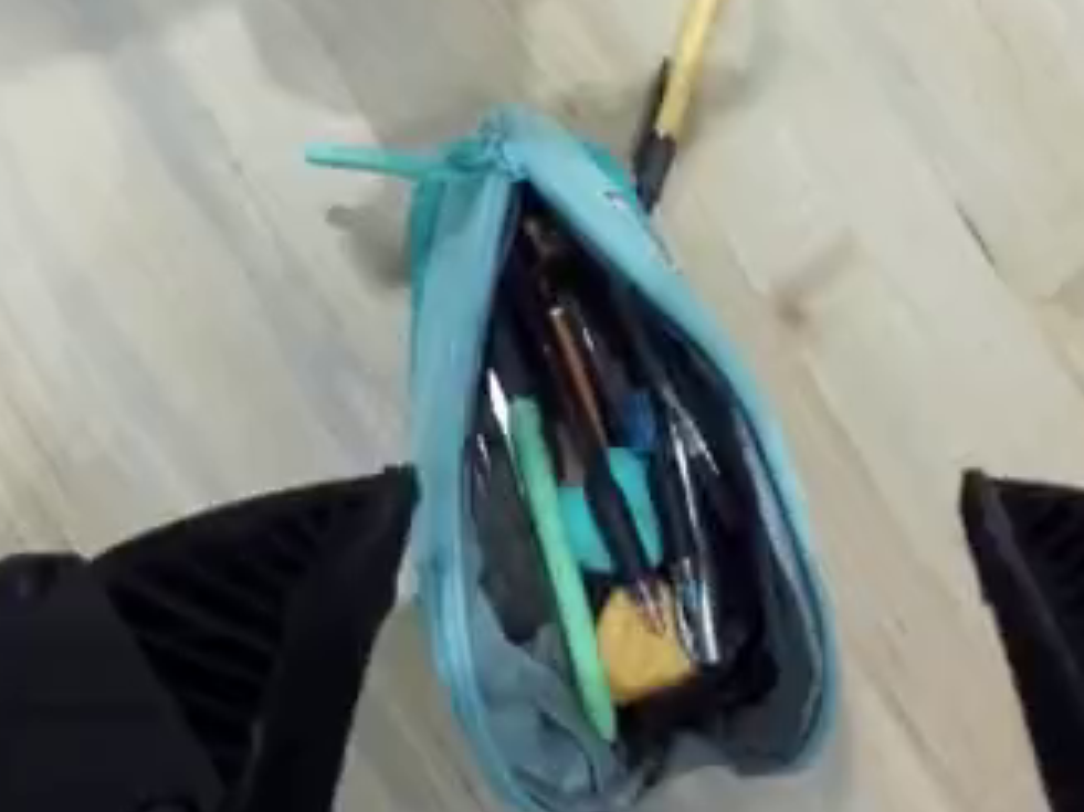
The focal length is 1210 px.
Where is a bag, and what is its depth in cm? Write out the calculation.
Location: (571, 777)
Endpoints: (504, 107), (666, 774)
Apparent span = √((666 - 504)² + (774 - 107)²) = 686 px
True span ≈ 21.8 cm
Depth = focal length × true span / apparent span = 1210 × 21.8 / 686 = 38.5 cm
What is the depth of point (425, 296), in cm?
39.0
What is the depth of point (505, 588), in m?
0.397
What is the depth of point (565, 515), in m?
0.398
